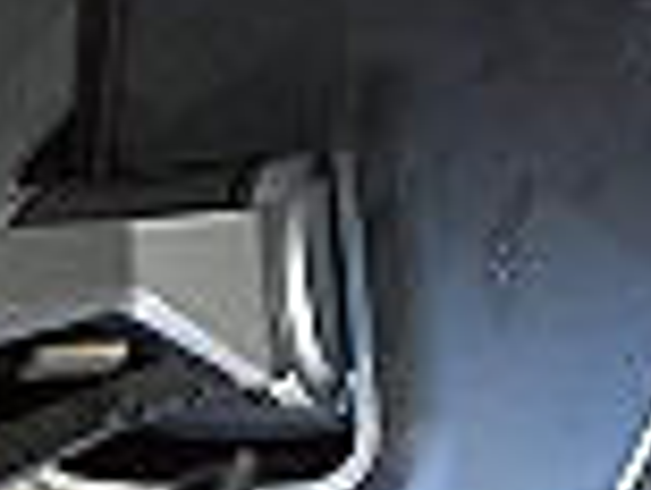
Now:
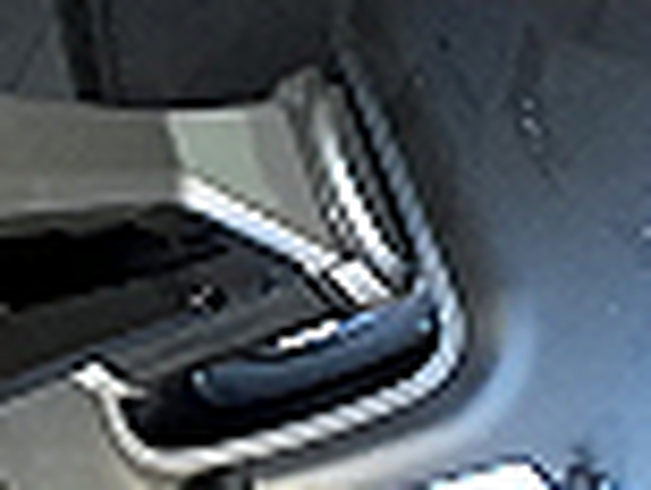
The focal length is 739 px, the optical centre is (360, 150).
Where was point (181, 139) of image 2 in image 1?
[140, 252]
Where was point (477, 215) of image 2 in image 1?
[424, 340]
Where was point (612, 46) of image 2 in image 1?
[601, 219]
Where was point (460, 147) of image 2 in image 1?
[427, 268]
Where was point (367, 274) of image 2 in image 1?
[296, 388]
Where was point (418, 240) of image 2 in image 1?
[358, 355]
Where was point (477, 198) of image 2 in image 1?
[429, 323]
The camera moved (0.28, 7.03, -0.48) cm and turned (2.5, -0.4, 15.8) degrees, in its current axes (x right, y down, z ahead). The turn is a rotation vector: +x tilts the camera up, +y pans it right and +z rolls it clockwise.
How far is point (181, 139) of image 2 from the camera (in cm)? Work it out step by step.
In image 1: (140, 252)
Lens distortion: small
Corrected for the turn = (140, 252) rotated by (-2.5, 0.4, -15.8) degrees = (184, 340)
Shift in y = 340 − 139 = 201 px
Pixels from centre = 340 − 150 = 190 px
Depth = (focal length × move down − pixels from centre × move ahead) ÷ shift = (739 × 7.03 − 190 × (-0.48)) ÷ 201 = (5195.17 − (-91.2)) ÷ 201 = 5286.37 ÷ 201 = 26.3 cm
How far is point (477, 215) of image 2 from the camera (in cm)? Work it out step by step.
In image 1: (424, 340)
Lens distortion: small
Corrected for the turn = (424, 340) rotated by (-2.5, 0.4, -15.8) degrees = (484, 349)
Shift in y = 349 − 215 = 134 px
Pixels from centre = 349 − 150 = 199 px
Depth = (focal length × move down − pixels from centre × move ahead) ÷ shift = (739 × 7.03 − 199 × (-0.48)) ÷ 134 = (5195.17 − (-95.52)) ÷ 134 = 5290.69 ÷ 134 = 39.5 cm
